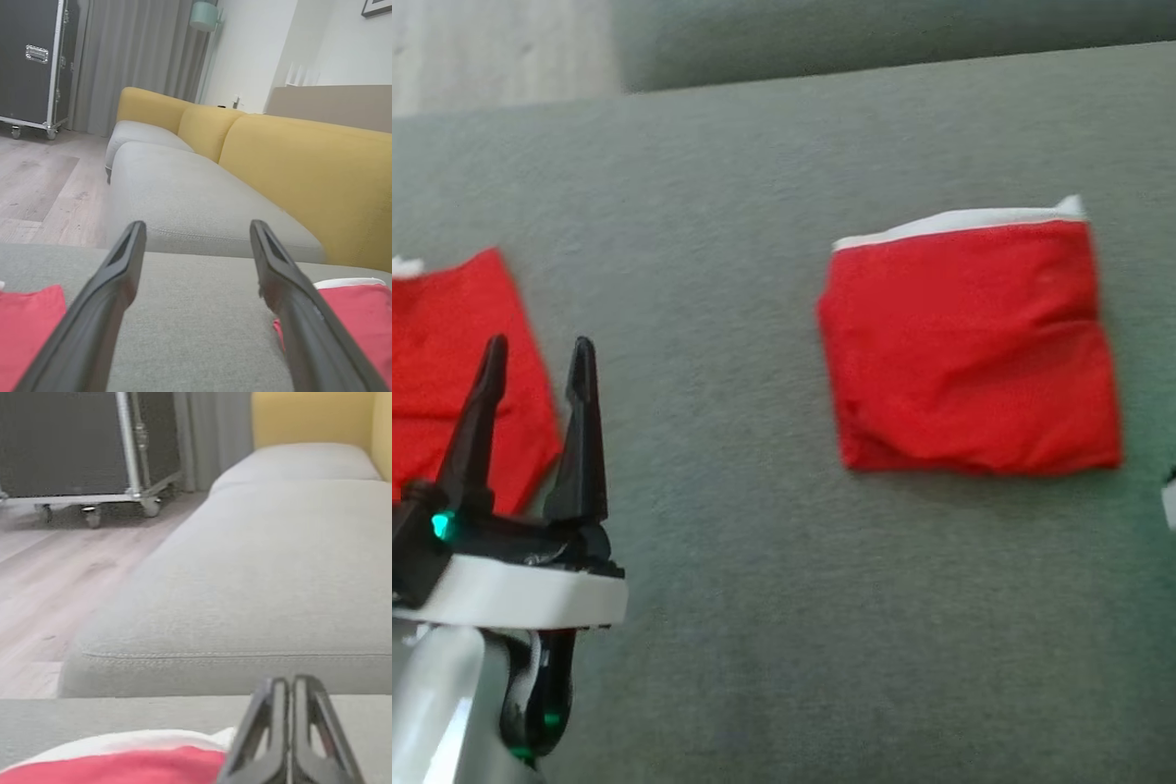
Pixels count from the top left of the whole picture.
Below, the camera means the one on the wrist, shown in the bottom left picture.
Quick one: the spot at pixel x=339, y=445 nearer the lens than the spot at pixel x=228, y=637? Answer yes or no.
no
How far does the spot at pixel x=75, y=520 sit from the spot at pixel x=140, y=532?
1.7 ft
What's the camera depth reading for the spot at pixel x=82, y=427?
8.5 ft
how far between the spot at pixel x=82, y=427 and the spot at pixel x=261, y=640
7.3 ft
